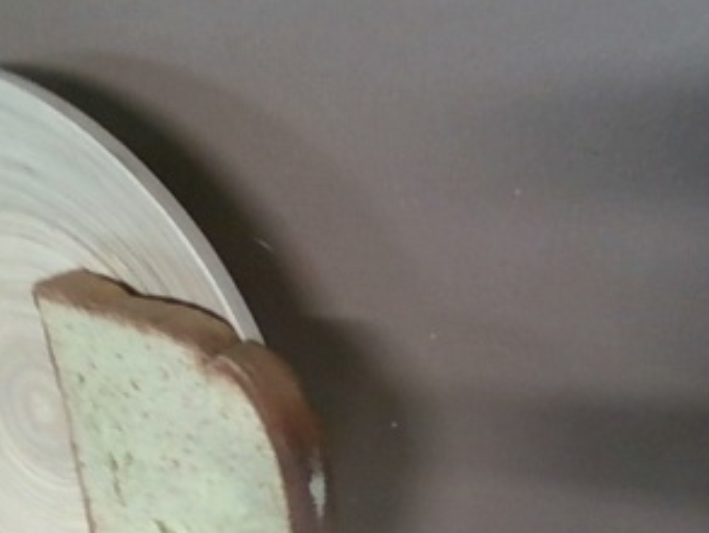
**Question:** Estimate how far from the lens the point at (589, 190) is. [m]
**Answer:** 0.279 m

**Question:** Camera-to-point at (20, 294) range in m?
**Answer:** 0.395 m

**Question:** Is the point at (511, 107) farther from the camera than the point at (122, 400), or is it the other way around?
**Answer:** the point at (122, 400)

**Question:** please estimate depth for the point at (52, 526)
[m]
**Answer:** 0.423 m

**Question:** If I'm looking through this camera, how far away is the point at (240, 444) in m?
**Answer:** 0.285 m

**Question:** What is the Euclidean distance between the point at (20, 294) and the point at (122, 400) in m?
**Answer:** 0.091 m

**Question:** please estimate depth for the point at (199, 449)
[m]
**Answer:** 0.303 m

